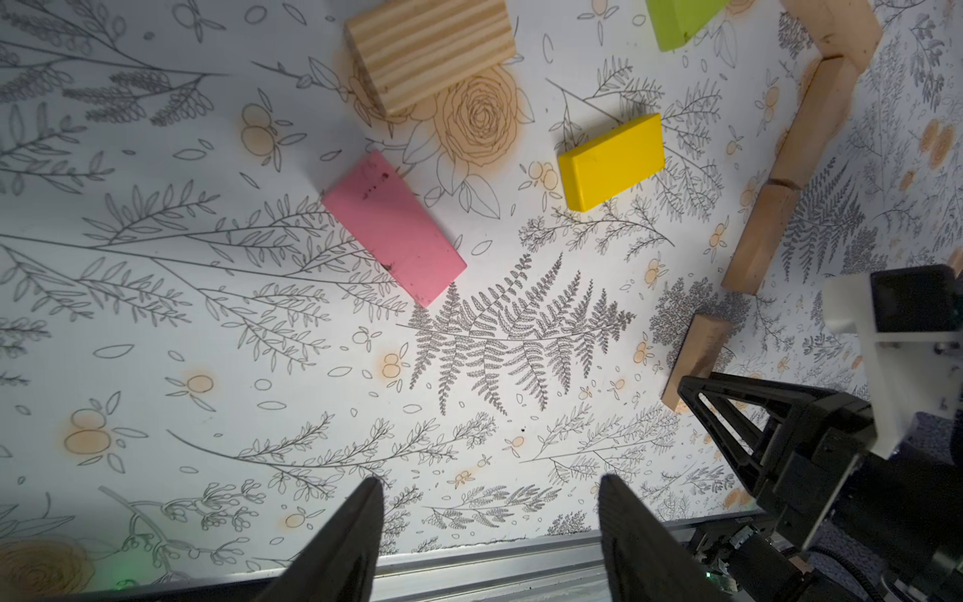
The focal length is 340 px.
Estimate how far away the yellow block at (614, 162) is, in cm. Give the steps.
Actual size ≈ 6.0 cm
Opposite edges: (564, 188), (662, 139)
Apparent size = √((662 - 564)² + (188 - 139)²) = 110 px
Depth = focal length · actual size / apparent size = 340 · 6.0 / 110 = 18.5 cm
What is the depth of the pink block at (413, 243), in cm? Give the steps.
Actual size ≈ 6.0 cm
Opposite edges: (346, 174), (451, 282)
Apparent size = √((451 - 346)² + (282 - 174)²) = 151 px
Depth = focal length · actual size / apparent size = 340 · 6.0 / 151 = 13.5 cm
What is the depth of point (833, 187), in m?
0.287
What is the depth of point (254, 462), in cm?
16.3
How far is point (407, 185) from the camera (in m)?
0.137
